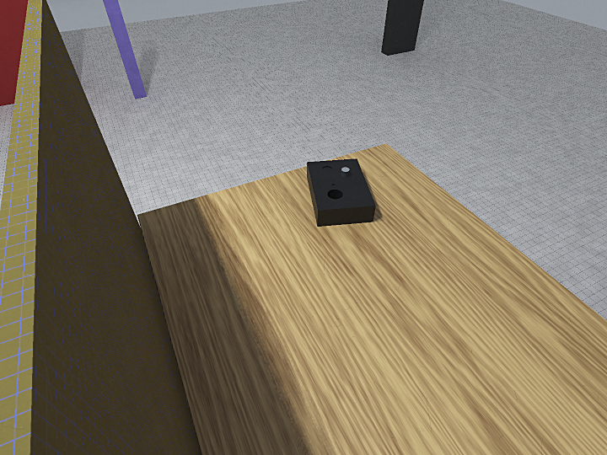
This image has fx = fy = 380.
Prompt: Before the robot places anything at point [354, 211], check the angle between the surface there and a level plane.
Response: ~89°

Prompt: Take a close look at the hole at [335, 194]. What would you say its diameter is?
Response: ~0.040 m

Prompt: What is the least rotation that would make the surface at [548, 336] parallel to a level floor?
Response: ~0°

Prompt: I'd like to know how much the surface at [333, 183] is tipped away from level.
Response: ~0°

